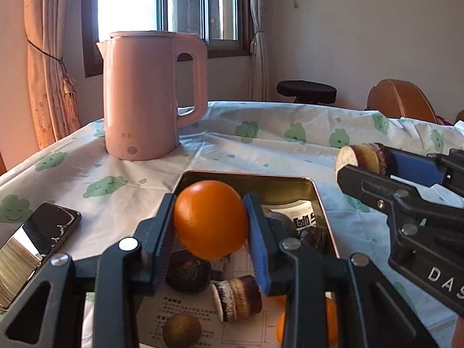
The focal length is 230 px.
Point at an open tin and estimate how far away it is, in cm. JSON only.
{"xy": [316, 193], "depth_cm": 21.7}
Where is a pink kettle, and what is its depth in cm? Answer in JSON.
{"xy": [149, 93], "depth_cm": 35.9}
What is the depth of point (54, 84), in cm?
72.1
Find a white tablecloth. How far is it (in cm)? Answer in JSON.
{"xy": [148, 184], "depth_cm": 31.5}
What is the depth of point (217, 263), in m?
0.19
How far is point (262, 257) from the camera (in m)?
0.07
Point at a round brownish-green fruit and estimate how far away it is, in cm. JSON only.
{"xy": [181, 329], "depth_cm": 11.3}
